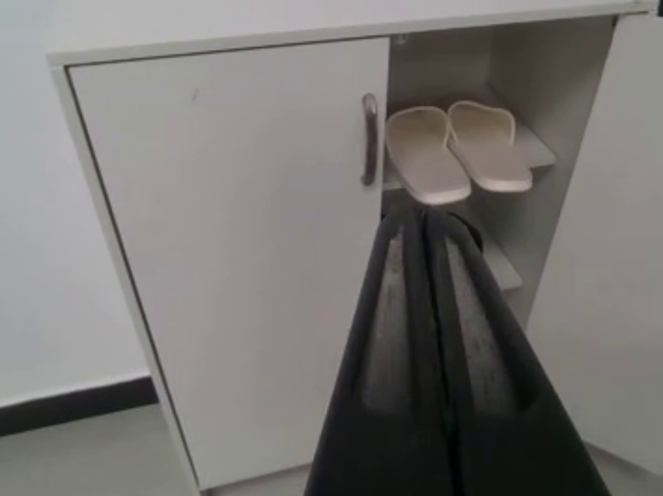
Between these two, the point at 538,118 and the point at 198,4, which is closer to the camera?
the point at 198,4

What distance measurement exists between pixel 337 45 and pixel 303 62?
0.099 ft

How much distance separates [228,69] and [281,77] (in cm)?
4.2

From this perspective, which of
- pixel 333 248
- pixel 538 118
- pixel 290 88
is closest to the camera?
pixel 290 88

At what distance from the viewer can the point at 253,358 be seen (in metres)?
0.717

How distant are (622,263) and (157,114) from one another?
546 mm

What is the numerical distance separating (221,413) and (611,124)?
22.05 inches

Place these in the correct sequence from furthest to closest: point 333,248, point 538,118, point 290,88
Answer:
1. point 538,118
2. point 333,248
3. point 290,88

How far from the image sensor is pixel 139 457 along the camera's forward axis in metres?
1.076

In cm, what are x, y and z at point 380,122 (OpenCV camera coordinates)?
(4.4, -11.3, 55.1)

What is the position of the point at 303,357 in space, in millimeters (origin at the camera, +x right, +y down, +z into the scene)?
(-33, 131, 743)

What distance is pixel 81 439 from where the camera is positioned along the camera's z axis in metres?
1.099

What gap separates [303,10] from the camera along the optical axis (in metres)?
0.508

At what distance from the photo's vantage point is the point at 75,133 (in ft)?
1.566

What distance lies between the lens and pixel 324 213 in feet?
1.980

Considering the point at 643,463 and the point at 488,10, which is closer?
the point at 488,10

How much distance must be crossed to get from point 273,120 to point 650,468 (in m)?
0.778

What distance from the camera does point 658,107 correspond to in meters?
0.589

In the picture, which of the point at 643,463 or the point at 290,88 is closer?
the point at 290,88

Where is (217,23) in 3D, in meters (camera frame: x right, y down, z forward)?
(-0.088, -0.175, 0.484)

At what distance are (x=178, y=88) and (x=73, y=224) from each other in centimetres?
47.0

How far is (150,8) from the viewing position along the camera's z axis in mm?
508

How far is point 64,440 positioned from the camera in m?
1.096
